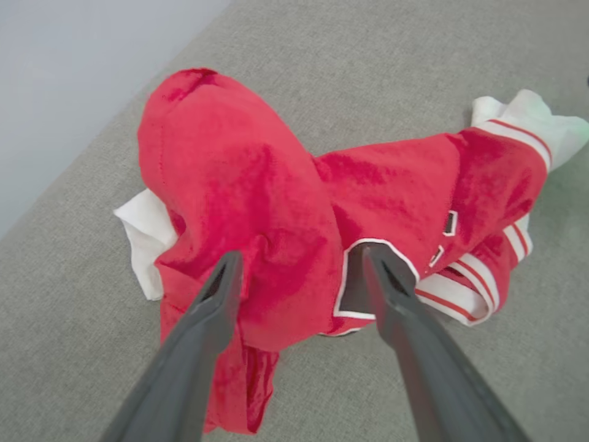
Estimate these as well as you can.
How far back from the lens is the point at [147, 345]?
about 203 mm

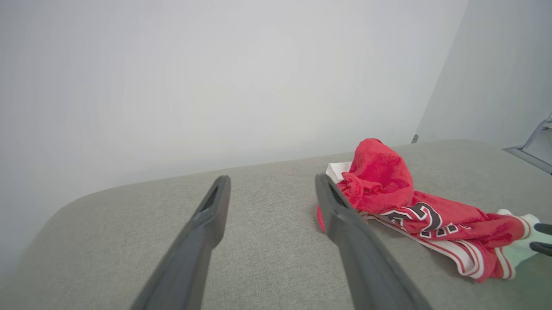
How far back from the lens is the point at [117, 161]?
about 547 mm

